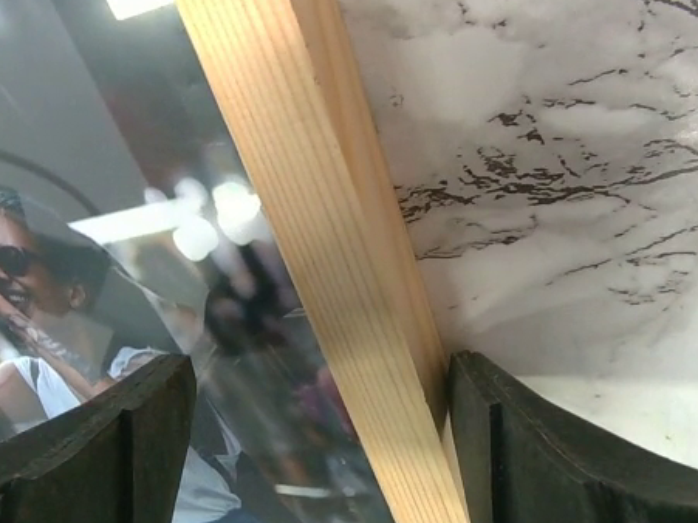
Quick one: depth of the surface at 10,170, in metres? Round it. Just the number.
0.16
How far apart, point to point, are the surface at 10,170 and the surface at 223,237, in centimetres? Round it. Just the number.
6
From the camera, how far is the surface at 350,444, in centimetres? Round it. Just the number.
17
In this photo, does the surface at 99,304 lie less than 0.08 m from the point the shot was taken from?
no
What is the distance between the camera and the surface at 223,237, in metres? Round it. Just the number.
0.15
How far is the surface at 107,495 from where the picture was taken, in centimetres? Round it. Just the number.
9
